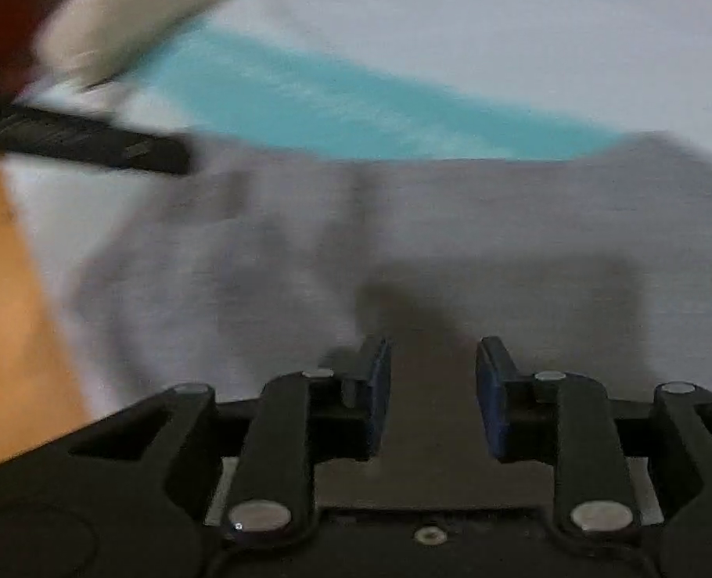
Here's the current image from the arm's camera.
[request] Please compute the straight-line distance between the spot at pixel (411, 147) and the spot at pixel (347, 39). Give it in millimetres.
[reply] 163mm
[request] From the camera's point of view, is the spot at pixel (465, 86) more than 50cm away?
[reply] No
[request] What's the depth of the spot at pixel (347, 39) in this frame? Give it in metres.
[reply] 0.421m
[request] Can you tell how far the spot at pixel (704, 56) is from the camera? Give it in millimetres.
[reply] 248mm
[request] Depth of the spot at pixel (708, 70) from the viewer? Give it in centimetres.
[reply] 24.2cm
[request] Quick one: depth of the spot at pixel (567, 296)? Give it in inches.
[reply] 7.7in
